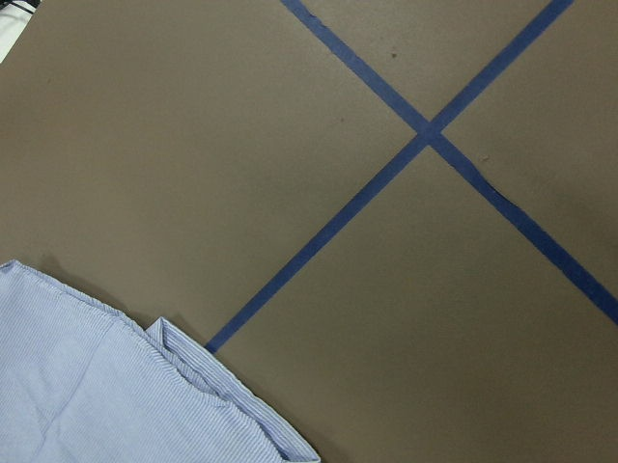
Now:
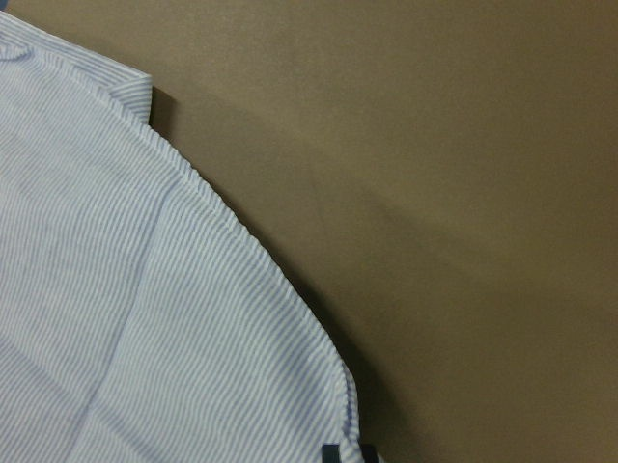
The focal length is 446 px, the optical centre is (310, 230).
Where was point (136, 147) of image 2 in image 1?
out of view
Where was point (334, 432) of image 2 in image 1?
out of view
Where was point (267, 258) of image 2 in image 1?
out of view
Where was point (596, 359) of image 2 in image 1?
out of view
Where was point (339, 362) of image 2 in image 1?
out of view
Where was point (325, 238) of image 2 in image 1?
out of view
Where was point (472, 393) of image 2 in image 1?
out of view
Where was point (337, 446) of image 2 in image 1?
out of view
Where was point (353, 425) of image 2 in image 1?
out of view
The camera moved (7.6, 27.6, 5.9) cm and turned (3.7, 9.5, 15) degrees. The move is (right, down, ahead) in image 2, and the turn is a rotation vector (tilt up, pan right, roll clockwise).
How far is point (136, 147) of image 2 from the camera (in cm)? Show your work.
In image 1: out of view, so can't triangulate
Depth by eye ≈ 21.4 cm
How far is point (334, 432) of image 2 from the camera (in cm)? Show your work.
In image 1: out of view, so can't triangulate
Depth by eye ≈ 15.4 cm
